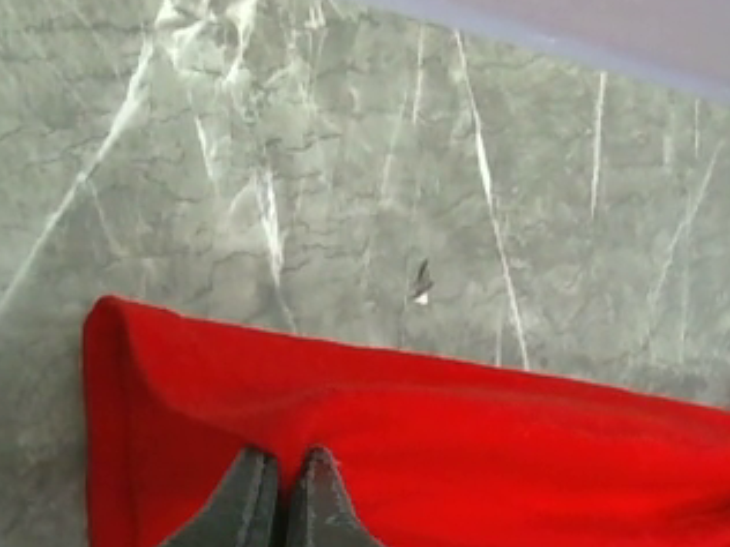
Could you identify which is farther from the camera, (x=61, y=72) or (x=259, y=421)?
(x=61, y=72)

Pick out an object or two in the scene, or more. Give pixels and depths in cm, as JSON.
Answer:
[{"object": "red fabric", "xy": [587, 513], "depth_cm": 30.7}]

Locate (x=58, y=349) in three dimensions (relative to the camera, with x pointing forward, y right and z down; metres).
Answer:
(0.206, -0.071, 0.018)

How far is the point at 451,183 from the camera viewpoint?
0.311 m

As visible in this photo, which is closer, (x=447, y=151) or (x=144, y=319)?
(x=144, y=319)

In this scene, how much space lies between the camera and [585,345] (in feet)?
1.151

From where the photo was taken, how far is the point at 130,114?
23.0cm

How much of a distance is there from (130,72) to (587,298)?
20.1cm

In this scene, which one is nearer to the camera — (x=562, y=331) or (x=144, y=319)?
(x=144, y=319)

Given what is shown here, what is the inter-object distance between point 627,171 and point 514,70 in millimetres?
79

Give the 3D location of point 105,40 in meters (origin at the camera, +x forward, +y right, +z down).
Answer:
(0.229, -0.065, -0.058)

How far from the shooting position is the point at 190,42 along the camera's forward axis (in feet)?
0.811

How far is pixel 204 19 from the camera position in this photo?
252mm

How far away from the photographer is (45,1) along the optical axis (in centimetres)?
22.0

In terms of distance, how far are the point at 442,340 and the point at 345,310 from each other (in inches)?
1.66

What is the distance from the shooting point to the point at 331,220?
0.271 m

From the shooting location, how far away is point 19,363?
0.199 metres

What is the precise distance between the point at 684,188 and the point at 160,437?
11.99 inches
